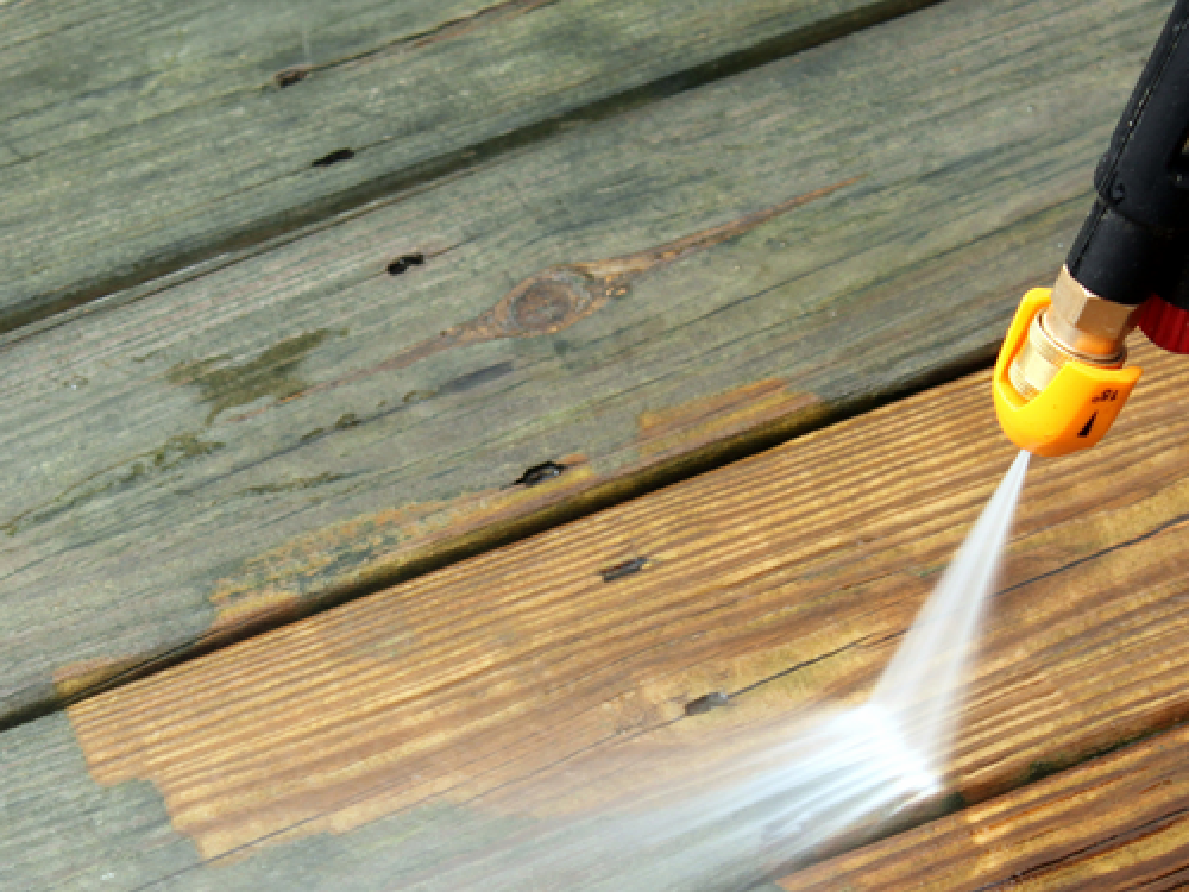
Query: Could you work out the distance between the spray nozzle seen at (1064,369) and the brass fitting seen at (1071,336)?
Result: 0.007 m.
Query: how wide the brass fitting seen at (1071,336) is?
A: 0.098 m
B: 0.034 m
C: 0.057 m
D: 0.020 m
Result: D
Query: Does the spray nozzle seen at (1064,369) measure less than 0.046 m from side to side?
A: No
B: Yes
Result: B
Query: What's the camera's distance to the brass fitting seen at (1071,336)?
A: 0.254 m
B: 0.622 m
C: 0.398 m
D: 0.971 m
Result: C
